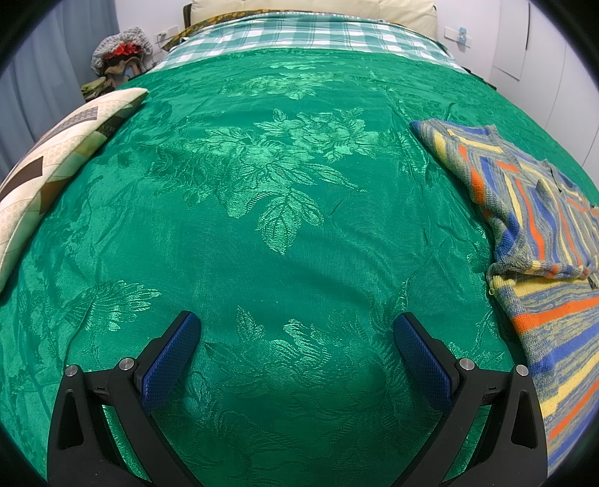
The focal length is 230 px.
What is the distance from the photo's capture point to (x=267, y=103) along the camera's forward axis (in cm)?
21.2

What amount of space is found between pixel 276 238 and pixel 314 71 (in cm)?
34.4

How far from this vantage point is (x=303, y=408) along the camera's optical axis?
0.078 m

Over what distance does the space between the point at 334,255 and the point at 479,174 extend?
0.133m

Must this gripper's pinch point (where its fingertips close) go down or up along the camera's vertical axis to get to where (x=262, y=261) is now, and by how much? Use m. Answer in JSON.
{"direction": "up", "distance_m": 0.026}

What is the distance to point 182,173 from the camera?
15.2cm

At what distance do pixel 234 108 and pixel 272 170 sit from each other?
124mm

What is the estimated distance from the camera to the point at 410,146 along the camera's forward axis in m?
0.165

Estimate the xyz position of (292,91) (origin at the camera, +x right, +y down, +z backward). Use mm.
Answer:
(-1, -186, -234)

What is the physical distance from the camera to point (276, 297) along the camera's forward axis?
0.103 metres

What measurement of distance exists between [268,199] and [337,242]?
4.8cm

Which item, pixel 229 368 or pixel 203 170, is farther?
pixel 203 170

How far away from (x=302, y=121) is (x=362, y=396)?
0.205 m

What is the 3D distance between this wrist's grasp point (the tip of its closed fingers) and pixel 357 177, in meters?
0.089

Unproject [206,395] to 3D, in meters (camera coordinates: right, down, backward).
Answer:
(-0.039, 0.066, -0.080)

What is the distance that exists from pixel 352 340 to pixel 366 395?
0.026 metres

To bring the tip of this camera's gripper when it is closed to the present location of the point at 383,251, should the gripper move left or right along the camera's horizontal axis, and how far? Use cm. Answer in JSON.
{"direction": "right", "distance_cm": 4.6}

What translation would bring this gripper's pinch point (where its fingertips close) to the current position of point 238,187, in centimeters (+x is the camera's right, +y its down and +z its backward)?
(-3.4, -7.1, -0.8)

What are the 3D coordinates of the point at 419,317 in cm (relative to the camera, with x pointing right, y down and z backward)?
(6.0, 3.5, -9.5)

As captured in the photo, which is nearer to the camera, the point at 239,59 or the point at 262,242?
the point at 262,242

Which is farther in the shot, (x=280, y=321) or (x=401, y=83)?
(x=401, y=83)

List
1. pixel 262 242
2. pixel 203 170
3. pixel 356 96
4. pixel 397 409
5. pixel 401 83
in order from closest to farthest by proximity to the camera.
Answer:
pixel 397 409 < pixel 262 242 < pixel 203 170 < pixel 356 96 < pixel 401 83

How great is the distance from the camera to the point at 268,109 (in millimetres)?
202

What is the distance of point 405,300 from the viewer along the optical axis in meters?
0.099

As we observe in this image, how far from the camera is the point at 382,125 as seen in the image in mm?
184

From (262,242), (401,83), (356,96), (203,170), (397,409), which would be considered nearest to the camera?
(397,409)

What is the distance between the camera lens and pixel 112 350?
0.275ft
